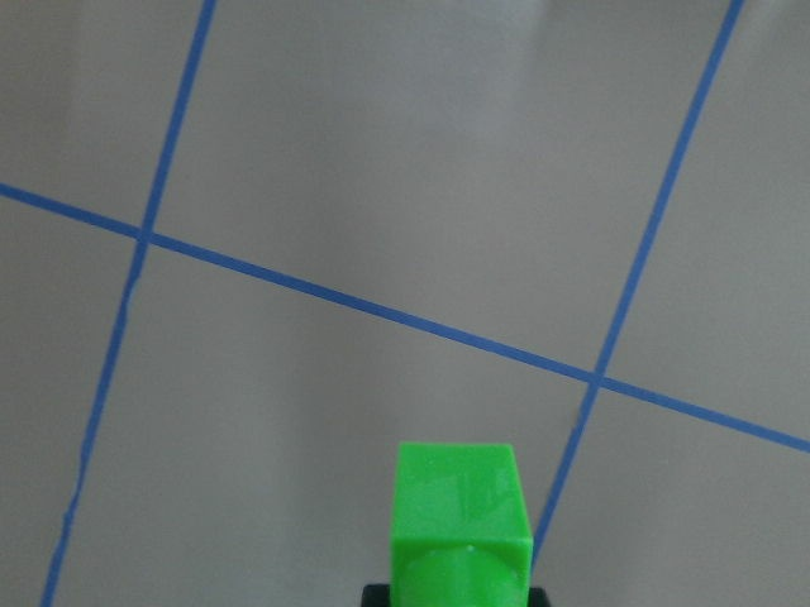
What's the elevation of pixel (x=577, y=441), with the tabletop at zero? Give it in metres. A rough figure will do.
~0.00 meters
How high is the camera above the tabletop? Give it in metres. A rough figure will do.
~0.49 meters
